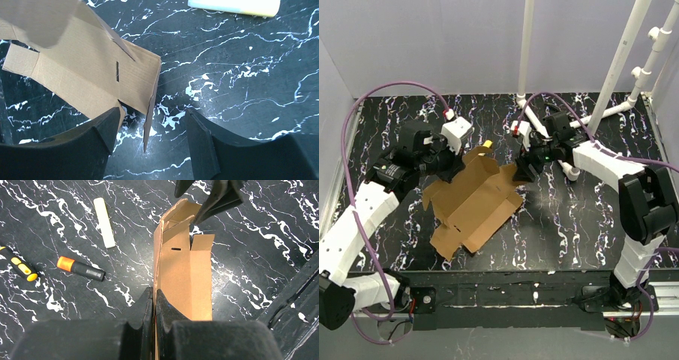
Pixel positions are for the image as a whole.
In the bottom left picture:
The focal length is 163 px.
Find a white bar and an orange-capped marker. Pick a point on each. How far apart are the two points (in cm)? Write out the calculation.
White bar: at (104, 222), depth ~ 37.1 cm
Orange-capped marker: at (80, 268), depth ~ 35.8 cm
Gap in the image plane ~ 11.7 cm
Depth gap = 37.1 - 35.8 = 1.3 cm
Total distance = sqrt(gap in the image plane**2 + depth gap**2) = sqrt(11.7**2 + 1.3**2) = 11.8 cm
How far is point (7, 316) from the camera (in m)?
0.36
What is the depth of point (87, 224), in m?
0.38
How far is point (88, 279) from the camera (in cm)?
37.0
